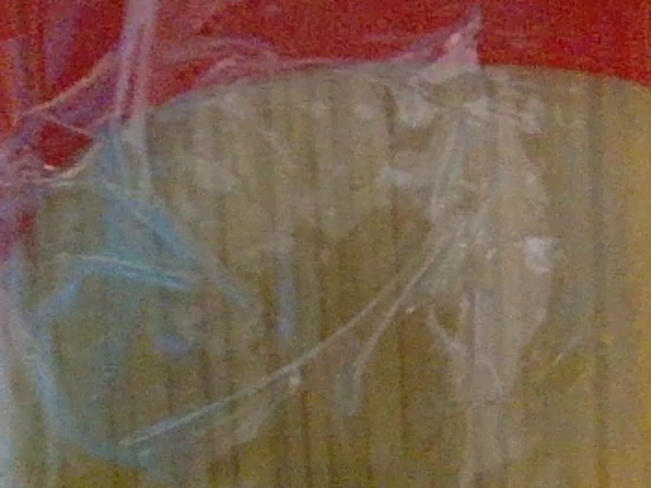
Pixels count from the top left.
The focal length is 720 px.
### In this picture, how far from the camera is the point at (395,435)? Answer in a sentence.
Relative to the camera, the point at (395,435) sits at a depth of 0.072 m.

### Compute the depth of the point at (134,481) in camera coordinates. Answer in a sentence.
The point at (134,481) appears at a camera distance of 0.073 m.

### Tell me the distance from the viewpoint to the point at (444,62). Answer in a sentence.
The estimated depth of the point at (444,62) from the camera is 0.075 m.

### how far away is the point at (405,221) from the point at (134,481)
Answer in a sentence.
The real-world distance between the point at (134,481) and the point at (405,221) is approximately 0.038 m.

### quick q: the point at (405,221) under 0.04 m from the cam? True or false?
False

### Straight-line distance, the point at (444,62) to the point at (195,127)? Answer in a sentence.
The distance of the point at (444,62) from the point at (195,127) is about 0.026 m.

### Estimate how far the point at (260,229) lies from the point at (395,435) in the physical scene. Answer in a sentence.
The actual distance between the point at (395,435) and the point at (260,229) is close to 0.025 m.

